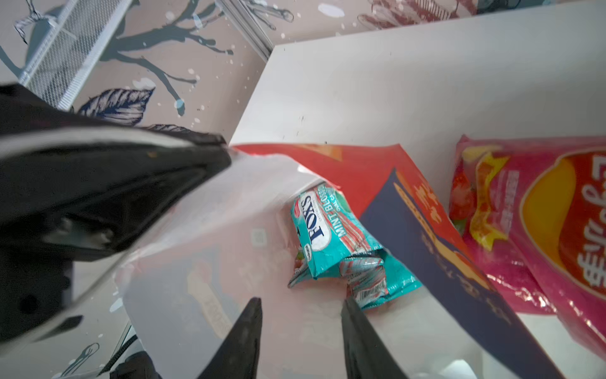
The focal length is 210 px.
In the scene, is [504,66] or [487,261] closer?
[487,261]

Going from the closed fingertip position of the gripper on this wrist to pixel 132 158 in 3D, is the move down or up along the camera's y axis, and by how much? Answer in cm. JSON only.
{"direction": "up", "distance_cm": 6.0}

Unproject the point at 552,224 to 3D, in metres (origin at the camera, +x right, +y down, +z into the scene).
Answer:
(0.198, 0.028, 0.168)

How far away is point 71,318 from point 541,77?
50.3cm

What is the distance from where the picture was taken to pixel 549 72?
280 millimetres

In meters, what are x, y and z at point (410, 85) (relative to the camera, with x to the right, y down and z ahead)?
(0.194, -0.168, 0.380)

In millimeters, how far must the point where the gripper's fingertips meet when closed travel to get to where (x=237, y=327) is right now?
30

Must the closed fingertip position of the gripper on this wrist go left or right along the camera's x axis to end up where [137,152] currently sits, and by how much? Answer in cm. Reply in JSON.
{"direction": "left", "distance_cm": 6.1}

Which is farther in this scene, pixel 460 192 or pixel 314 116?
pixel 314 116

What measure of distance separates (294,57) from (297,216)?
0.490 m

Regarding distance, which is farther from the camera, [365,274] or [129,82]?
[129,82]

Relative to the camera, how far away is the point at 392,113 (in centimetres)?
38.1

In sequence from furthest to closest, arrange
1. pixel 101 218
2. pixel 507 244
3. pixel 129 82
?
pixel 129 82 → pixel 507 244 → pixel 101 218

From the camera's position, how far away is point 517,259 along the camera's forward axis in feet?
0.607

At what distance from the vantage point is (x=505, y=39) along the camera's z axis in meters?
0.320

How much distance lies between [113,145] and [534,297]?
304 millimetres

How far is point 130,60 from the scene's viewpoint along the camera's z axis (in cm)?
48.1

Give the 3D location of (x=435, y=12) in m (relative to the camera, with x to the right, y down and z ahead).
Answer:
(0.248, -0.303, 0.394)

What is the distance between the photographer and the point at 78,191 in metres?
0.071

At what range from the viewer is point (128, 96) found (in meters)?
0.496

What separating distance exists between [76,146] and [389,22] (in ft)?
1.822

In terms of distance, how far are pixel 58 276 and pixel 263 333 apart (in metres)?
0.194

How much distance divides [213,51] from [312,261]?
0.620m

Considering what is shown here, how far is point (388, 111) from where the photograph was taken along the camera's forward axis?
38.7 centimetres

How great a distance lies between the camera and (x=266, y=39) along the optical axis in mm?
671

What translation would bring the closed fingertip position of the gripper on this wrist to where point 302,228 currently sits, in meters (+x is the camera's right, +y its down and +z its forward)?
(0.001, -0.001, 0.175)

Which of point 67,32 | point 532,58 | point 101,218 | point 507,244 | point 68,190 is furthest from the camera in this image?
point 67,32
